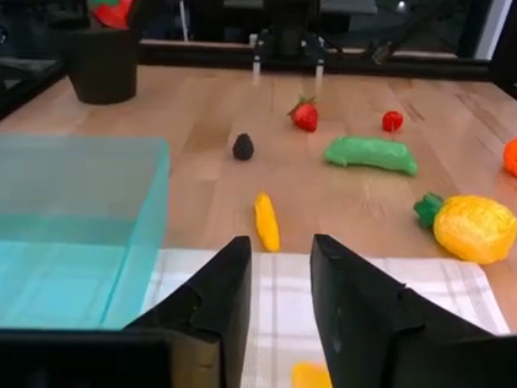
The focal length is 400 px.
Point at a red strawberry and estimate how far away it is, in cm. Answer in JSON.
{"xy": [305, 114], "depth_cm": 48.8}
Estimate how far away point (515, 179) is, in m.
0.41
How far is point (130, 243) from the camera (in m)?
0.22
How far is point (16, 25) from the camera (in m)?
3.25
